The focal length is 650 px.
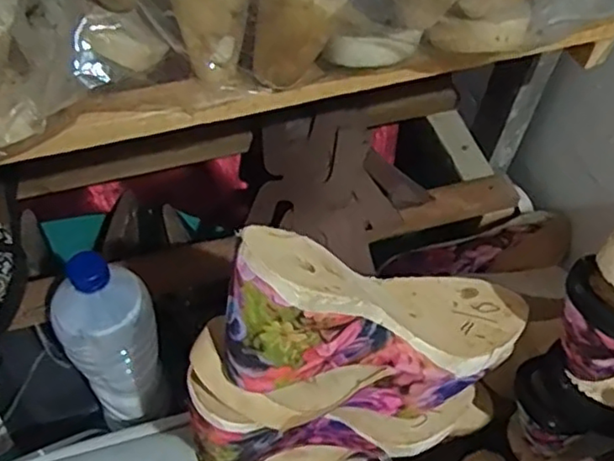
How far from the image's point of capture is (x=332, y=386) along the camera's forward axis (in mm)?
425

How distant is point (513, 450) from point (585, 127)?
392mm

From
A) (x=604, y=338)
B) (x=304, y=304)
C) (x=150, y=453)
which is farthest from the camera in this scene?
(x=150, y=453)

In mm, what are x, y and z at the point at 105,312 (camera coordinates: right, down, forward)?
(-171, 69, 549)

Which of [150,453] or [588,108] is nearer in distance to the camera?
[150,453]

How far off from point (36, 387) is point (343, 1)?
557 millimetres

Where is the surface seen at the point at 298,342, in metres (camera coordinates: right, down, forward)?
(-0.005, 0.058, 0.335)

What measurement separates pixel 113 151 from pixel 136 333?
246 millimetres

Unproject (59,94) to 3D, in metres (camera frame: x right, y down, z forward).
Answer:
(-0.150, -0.082, 0.392)

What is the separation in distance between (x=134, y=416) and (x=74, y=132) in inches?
13.59

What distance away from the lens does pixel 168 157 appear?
76.3 cm

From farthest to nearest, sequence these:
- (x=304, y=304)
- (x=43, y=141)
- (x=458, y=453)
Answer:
(x=458, y=453)
(x=43, y=141)
(x=304, y=304)

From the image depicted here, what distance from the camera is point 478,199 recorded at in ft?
2.513

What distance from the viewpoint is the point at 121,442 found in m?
0.616

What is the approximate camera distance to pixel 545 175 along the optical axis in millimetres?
835

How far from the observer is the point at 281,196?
0.719 m

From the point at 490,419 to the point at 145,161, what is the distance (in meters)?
0.468

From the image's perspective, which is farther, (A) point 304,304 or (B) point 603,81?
(B) point 603,81

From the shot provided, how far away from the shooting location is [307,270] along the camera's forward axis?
33.6 cm

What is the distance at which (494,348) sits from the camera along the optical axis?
435 mm

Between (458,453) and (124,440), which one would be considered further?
(124,440)

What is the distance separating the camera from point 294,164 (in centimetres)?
72.1

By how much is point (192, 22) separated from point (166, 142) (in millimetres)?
333
